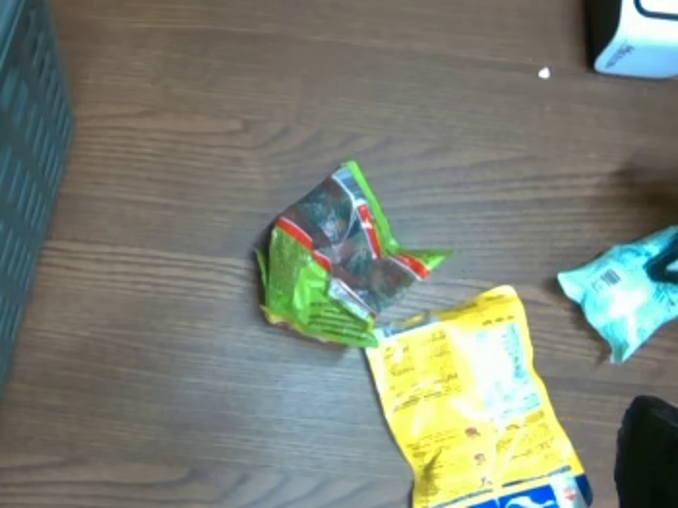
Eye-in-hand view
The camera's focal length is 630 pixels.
how much do i slide the jaws over and up or down so they're lined up on the printed packet @ <479, 435>
(in meters) Answer in JSON. Positive means right and down. -> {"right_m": 0.153, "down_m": 0.294}
What distance separates the printed packet @ <479, 435> from the camera? (in meters) Answer in JSON. -> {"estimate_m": 0.478}
